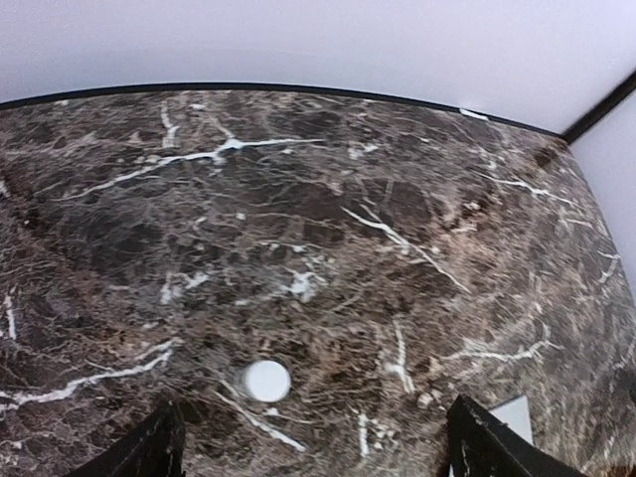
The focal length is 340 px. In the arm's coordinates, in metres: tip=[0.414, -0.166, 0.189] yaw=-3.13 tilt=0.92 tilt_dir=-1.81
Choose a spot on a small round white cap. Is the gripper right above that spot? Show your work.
Small round white cap: pixel (265, 380)
Where the gripper would land: (246, 405)
Gap right in the image ≈ -0.001 m
Gap up in the image ≈ 0.017 m
Image right, in the arm's axes = (cos(yaw), sin(yaw)) = (cos(-3.13), sin(-3.13)) = (-1.000, -0.012)
Image up, in the arm's axes = (-sin(yaw), cos(yaw)) = (0.012, -1.000)
Move = gap right × image right + gap up × image up = -0.001 × (-1.000, -0.012) + 0.017 × (0.012, -1.000) = (0.001, -0.017) m
New position = tip + move = (0.414, -0.166) + (0.001, -0.017) = (0.415, -0.183) m
Distance to move = √(0.001² + (-0.017)²) = 0.017 m
Lined up (within 0.02 m)? 0.017 < 0.02, so yes
